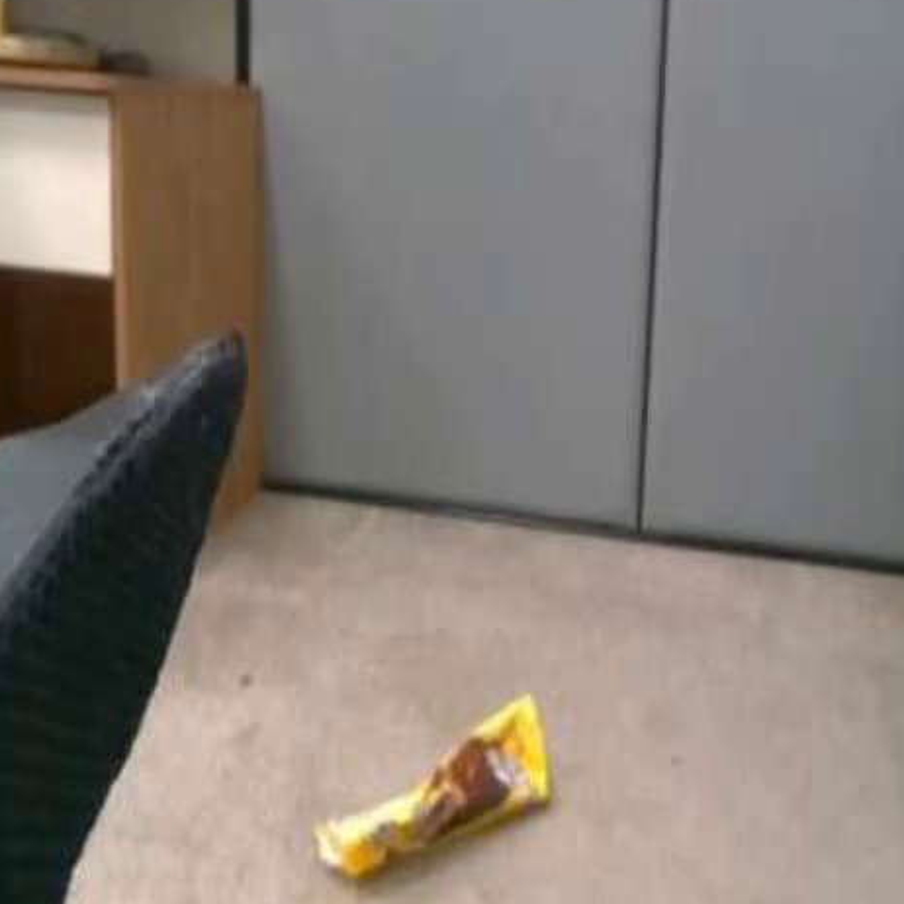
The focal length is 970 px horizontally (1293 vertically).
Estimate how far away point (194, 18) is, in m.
1.317
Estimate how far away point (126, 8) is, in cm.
133.1
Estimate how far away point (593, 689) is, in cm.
98.8
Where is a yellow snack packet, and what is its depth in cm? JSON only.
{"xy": [441, 795], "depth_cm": 76.0}
